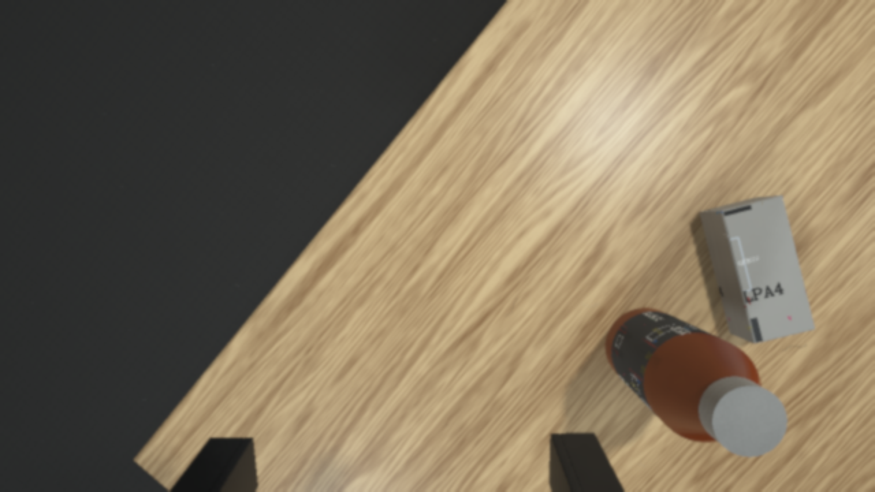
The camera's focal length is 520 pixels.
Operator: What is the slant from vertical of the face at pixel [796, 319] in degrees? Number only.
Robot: 90
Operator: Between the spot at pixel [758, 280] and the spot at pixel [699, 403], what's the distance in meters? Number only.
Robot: 0.117
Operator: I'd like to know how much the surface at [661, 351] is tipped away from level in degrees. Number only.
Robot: 89
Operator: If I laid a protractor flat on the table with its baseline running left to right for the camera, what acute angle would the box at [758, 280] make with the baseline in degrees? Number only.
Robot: 75
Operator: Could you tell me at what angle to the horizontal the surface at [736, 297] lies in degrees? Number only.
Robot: 89
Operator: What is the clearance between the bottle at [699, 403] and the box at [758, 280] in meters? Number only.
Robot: 0.028
